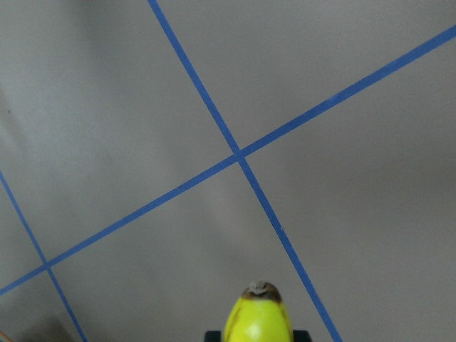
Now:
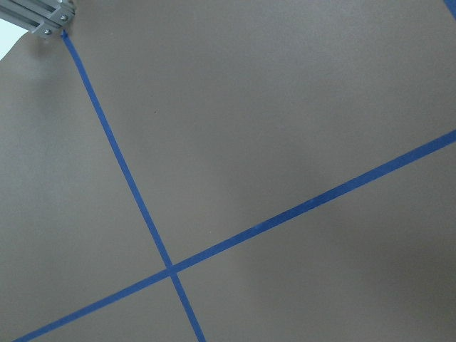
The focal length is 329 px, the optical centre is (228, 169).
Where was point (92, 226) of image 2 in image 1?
[151, 121]
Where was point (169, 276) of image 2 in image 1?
[236, 161]
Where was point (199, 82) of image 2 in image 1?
out of view
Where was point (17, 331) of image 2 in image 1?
[81, 235]
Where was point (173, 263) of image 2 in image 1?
[240, 148]
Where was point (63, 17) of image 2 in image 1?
out of view
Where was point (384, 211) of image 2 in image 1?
out of view
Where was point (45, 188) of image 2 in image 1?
[95, 88]
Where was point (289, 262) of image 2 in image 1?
[368, 131]
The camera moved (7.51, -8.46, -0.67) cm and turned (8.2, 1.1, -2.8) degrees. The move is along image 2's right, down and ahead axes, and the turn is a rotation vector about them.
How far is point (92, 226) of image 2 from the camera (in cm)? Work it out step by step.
Same point in image 1: (151, 121)
Lens distortion: small
Corrected for the turn = (151, 121) rotated by (-8.2, -1.1, 2.8) degrees = (146, 164)
Shift in y = 164 − 226 = -62 px
Pixels from centre = 164 − 169 = -5 px
Depth = (focal length × move down − pixels from centre × move ahead) ÷ shift = (329 × (-8.46) − (-5) × (-0.67)) ÷ (-62) = (-2783.34 − 3.35) ÷ (-62) = -2786.69 ÷ (-62) = 44.9 cm
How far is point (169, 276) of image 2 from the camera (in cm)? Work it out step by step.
Same point in image 1: (236, 161)
Lens distortion: small
Corrected for the turn = (236, 161) rotated by (-8.2, -1.1, 2.8) degrees = (229, 208)
Shift in y = 208 − 276 = -68 px
Pixels from centre = 208 − 169 = 39 px
Depth = (focal length × move down − pixels from centre × move ahead) ÷ shift = (329 × (-8.46) − 39 × (-0.67)) ÷ (-68) = (-2783.34 − (-26.13)) ÷ (-68) = -2757.21 ÷ (-68) = 40.5 cm
